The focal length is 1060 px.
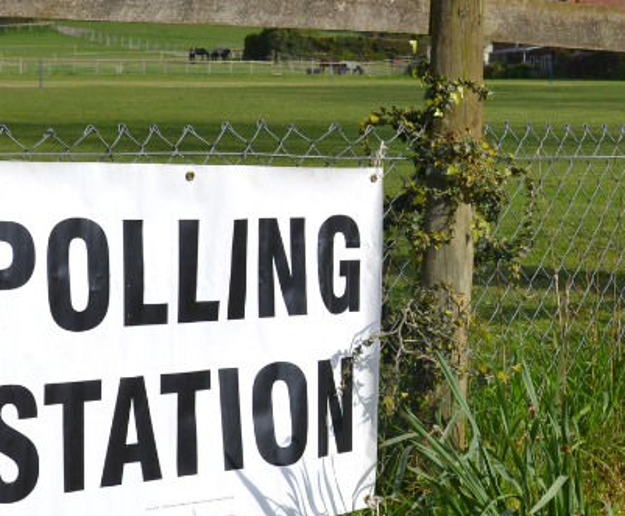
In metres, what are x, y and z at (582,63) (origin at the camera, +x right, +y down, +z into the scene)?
(15.79, -11.42, 60.88)

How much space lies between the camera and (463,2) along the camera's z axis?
2.99m

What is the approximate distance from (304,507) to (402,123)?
42.6 inches

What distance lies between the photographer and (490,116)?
23.9 m

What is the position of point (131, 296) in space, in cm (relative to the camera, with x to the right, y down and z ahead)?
(-42, 9, 255)

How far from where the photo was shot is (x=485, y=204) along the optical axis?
3088 mm

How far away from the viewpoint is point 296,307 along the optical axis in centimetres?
278

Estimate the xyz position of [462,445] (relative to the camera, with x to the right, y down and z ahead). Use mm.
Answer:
(430, 536, 3047)

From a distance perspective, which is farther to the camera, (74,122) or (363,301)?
(74,122)

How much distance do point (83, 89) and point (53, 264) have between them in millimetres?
38869

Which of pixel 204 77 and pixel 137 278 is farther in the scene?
pixel 204 77

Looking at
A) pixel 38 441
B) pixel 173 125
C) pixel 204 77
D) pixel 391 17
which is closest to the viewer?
pixel 38 441

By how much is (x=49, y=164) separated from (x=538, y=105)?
27.4 metres

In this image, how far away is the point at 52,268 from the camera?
8.08ft

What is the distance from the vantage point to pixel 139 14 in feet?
8.73

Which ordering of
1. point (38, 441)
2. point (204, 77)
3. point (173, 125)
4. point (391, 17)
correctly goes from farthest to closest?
point (204, 77)
point (173, 125)
point (391, 17)
point (38, 441)

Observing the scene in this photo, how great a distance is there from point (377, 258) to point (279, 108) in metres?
24.9

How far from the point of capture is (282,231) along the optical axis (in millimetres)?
2755

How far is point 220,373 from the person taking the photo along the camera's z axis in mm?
2674

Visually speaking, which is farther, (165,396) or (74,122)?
(74,122)

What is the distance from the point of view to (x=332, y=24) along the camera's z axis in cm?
286

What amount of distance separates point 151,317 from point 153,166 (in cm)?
36

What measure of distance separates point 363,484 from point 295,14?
1.28 metres
